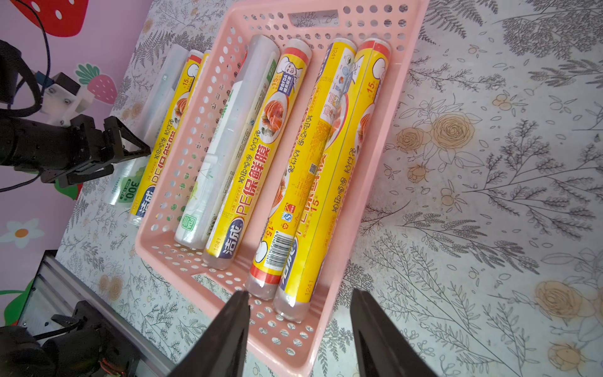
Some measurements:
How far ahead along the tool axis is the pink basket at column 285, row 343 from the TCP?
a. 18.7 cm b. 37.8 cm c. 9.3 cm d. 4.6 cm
d
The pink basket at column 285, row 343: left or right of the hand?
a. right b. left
b
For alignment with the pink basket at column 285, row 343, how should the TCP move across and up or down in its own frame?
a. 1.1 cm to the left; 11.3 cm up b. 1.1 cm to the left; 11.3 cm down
b
